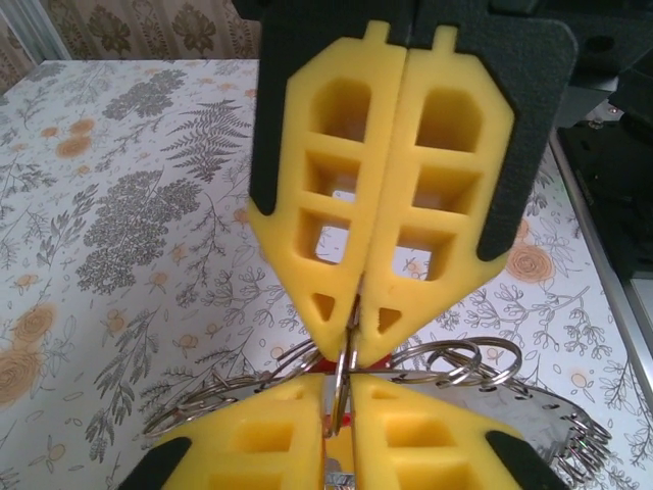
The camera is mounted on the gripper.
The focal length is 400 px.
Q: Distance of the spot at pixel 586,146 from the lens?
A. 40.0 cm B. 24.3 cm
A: A
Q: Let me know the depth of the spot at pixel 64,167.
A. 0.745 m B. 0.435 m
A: B
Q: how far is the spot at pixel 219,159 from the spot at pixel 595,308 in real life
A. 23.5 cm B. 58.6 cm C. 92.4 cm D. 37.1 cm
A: D
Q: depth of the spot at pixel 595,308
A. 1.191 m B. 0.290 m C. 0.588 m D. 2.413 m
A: B
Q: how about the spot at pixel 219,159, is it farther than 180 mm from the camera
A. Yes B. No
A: A
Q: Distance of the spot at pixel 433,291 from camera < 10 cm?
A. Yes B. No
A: A
